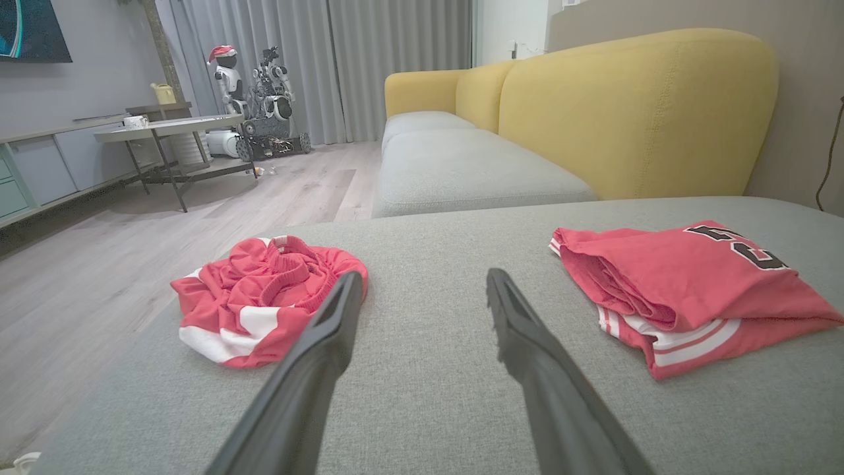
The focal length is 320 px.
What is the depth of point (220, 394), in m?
0.26
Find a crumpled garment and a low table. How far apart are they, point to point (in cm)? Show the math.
Crumpled garment: pixel (264, 296), depth ≈ 31.7 cm
Low table: pixel (164, 125), depth ≈ 168.4 cm
Difference in the image plane ≈ 142.7 cm
Depth difference = 168.4 - 31.7 = 136.7 cm
Straight-line distance = sqrt(difference in the image plane^2 + depth difference^2) = sqrt(142.7^2 + 136.7^2) = 197.6 cm
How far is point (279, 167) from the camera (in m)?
2.69
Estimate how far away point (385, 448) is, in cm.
22.4
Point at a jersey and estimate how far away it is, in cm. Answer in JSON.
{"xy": [679, 276], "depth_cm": 28.7}
